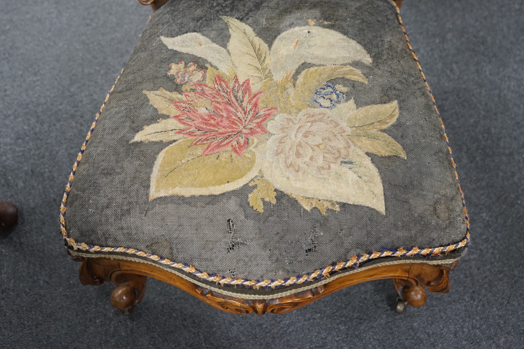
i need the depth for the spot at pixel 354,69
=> It's roughly 0.945 m from the lens.
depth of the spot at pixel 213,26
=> It's about 0.998 m away.
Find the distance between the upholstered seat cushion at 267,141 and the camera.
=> The upholstered seat cushion at 267,141 sits about 0.884 m away.
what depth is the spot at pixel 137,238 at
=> Looks like 0.850 m.
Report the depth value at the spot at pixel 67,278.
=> It's about 1.190 m away.
